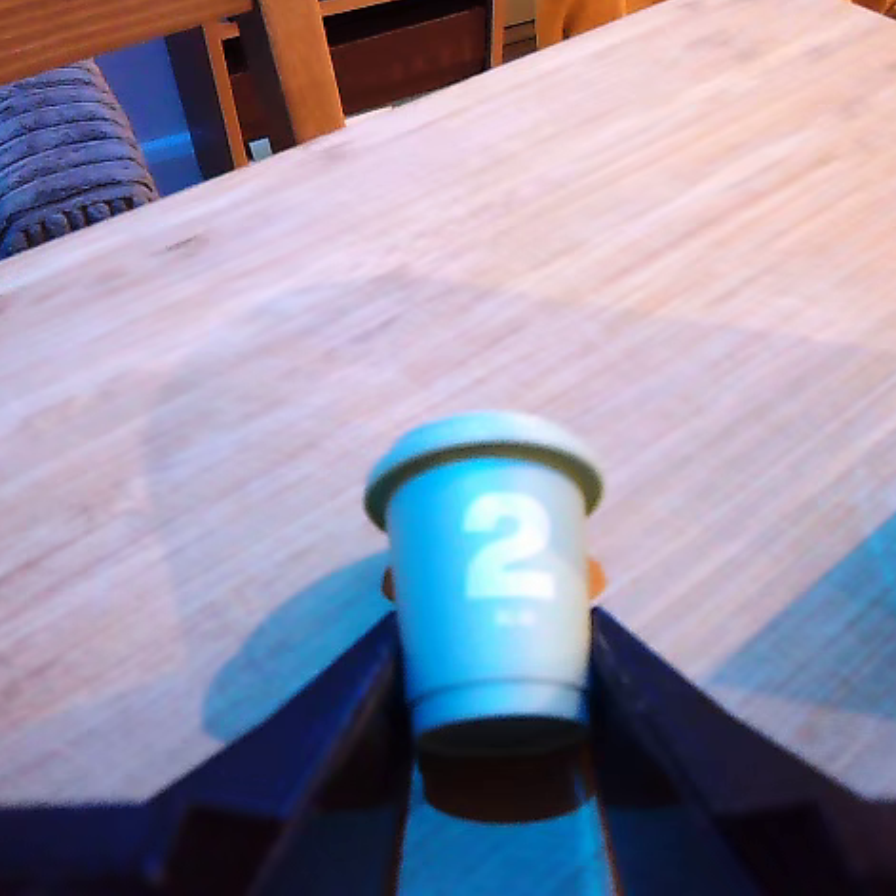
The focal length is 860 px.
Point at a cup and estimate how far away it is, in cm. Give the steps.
Pixel: (484, 497)
Opposite edges: (484, 411), (484, 752)
Size in pixels = 752 - 411 = 341 px
True size ≈ 4.3 cm
Distance = focal length * true size / size in pixels = 860 * 4.3 / 341 = 10.8 cm
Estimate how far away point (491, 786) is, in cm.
11.0
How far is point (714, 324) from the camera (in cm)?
18.6
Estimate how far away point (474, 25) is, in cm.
113.8
